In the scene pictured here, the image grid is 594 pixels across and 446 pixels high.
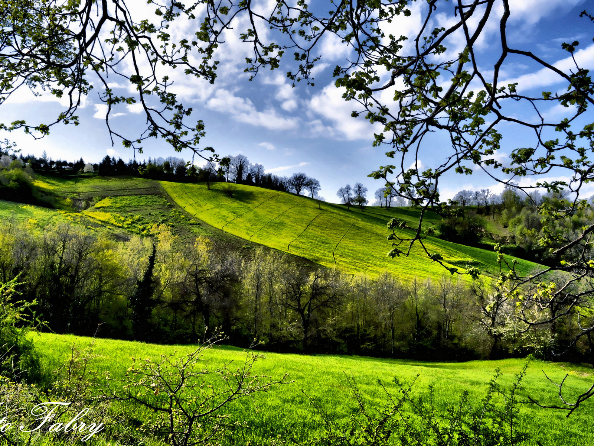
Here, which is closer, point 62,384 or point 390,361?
point 62,384

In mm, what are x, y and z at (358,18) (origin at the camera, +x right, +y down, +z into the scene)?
(755, -2572, 3852)

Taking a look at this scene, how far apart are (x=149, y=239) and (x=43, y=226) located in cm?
1761

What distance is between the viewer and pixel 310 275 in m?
43.2

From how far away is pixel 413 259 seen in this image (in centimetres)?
5793

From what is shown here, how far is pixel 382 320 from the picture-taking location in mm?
43092

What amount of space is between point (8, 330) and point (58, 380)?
290cm

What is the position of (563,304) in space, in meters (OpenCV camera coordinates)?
(3.64, 1.12, 4.41)

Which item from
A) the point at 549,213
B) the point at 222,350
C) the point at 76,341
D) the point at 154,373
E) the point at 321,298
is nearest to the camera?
the point at 154,373

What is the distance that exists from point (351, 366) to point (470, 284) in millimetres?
34820

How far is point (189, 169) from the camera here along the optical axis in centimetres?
439

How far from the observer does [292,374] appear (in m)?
13.2

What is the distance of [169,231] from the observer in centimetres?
5913

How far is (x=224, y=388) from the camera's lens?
10521 millimetres

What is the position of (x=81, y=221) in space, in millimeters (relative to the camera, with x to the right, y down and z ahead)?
(-43184, -216, 57431)

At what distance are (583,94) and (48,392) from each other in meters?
12.1

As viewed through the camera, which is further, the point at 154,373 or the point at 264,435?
the point at 264,435

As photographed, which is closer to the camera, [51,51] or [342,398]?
[51,51]

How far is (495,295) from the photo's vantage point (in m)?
5.08

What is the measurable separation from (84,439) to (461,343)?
155ft

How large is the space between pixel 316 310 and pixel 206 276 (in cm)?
1570

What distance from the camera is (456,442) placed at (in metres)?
5.28

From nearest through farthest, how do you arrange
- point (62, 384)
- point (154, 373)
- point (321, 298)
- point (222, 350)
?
point (154, 373) < point (62, 384) < point (222, 350) < point (321, 298)
